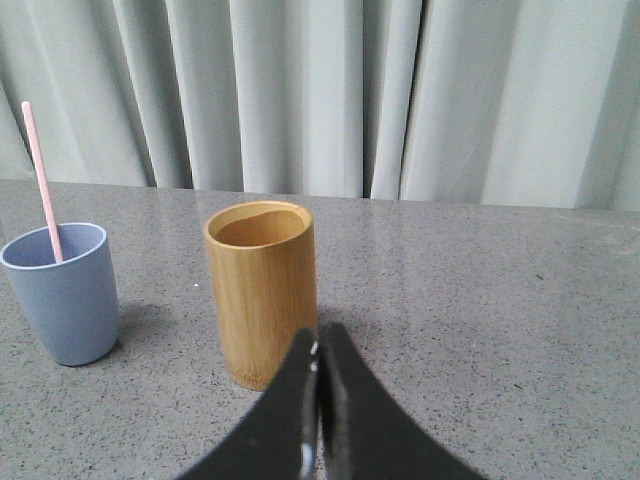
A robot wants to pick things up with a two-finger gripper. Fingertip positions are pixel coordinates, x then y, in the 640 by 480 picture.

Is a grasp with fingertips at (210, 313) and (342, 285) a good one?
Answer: No

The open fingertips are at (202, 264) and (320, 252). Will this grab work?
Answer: Yes

